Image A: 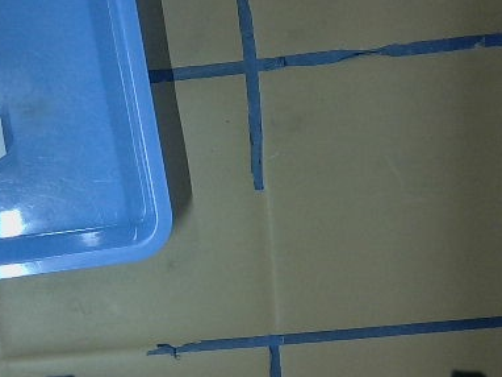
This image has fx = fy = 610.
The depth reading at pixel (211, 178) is 19.6 in.
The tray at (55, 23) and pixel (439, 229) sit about 13.9 in from each other.
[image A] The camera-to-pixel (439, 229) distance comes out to 20.3 in.
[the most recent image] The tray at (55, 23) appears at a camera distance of 18.2 in.
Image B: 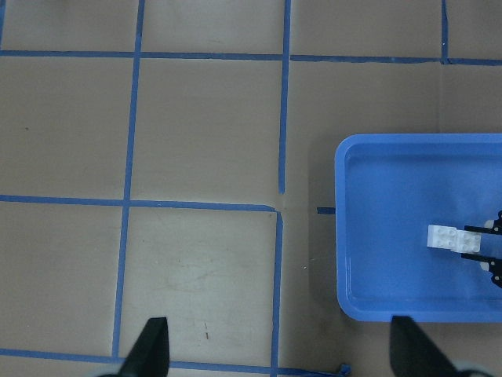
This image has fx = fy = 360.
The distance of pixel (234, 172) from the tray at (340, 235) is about 7.4 in.
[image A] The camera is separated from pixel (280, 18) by 18.3 in.
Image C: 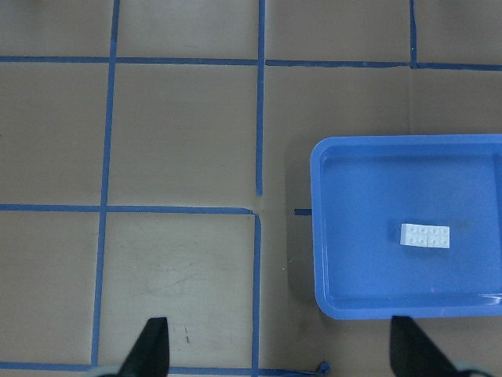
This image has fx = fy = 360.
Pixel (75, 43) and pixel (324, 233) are 20.0 in apart.
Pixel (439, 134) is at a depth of 22.6 in.
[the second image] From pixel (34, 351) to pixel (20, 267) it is 5.2 in.
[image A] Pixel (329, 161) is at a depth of 19.6 in.
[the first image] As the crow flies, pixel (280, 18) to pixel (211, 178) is 5.5 in.
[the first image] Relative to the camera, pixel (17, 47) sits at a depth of 18.4 in.
